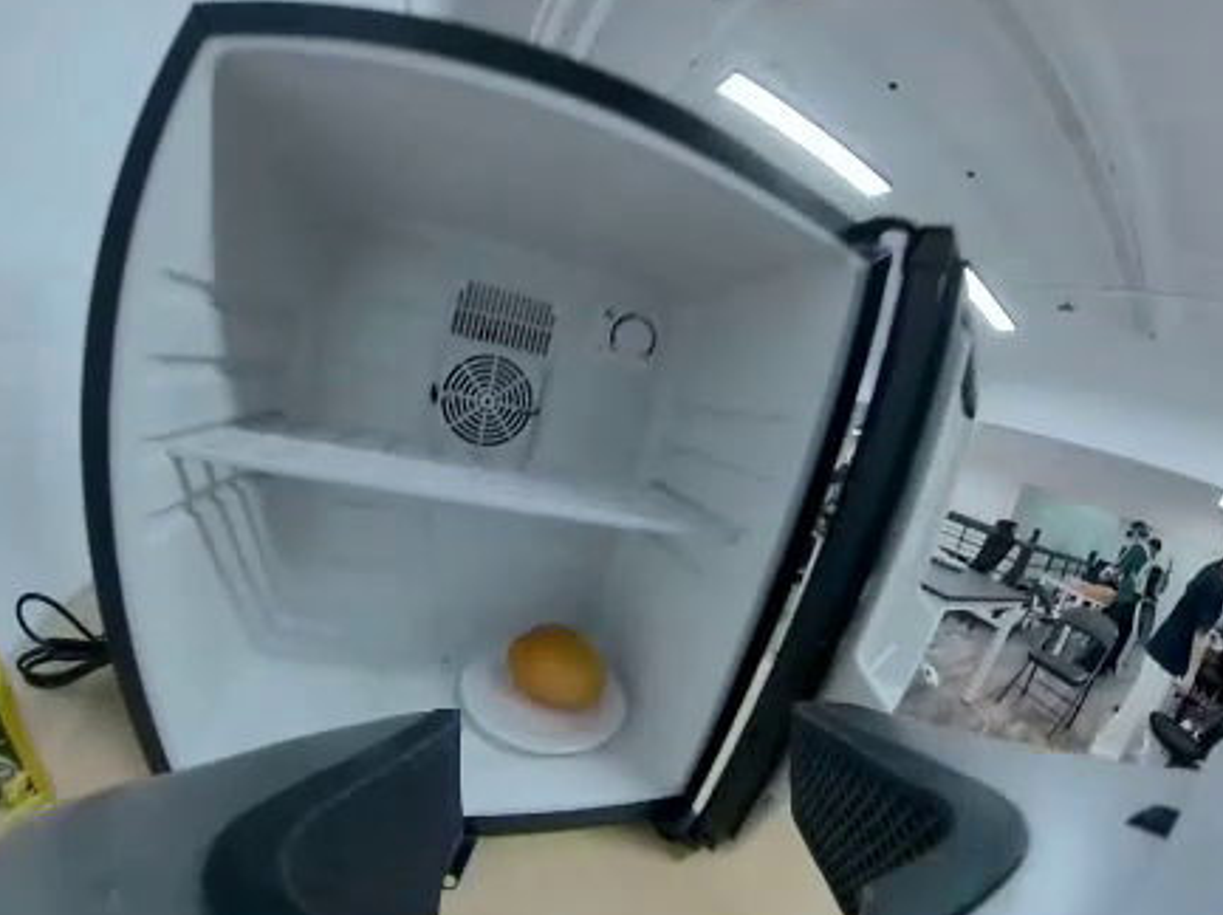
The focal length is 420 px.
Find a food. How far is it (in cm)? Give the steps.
Location: (555, 667)
Opposite edges: (509, 667), (603, 667)
Size in pixels = 603 − 509 = 94 px
Actual size ≈ 8.3 cm
Depth = focal length × actual size / size in pixels = 420 × 8.3 / 94 = 37.1 cm
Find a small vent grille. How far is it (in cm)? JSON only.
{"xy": [492, 317], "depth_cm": 33.2}
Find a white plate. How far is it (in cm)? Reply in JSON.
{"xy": [492, 704], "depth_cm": 34.2}
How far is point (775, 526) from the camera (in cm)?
25.4
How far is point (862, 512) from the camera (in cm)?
21.8
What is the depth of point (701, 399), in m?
0.341
